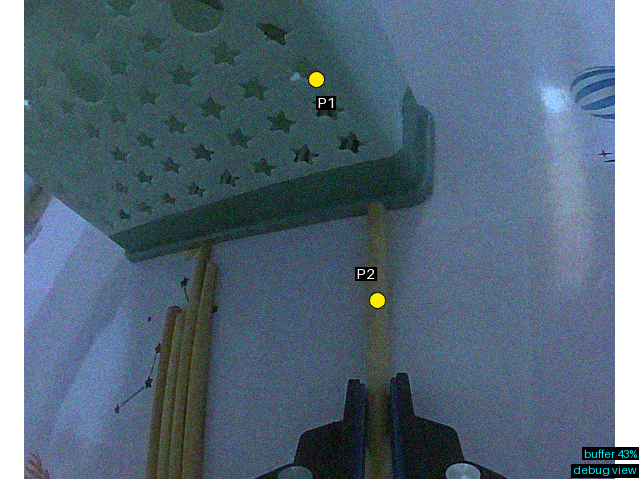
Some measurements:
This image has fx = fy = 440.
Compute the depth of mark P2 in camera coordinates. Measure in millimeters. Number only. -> 139
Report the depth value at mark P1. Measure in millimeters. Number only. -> 123
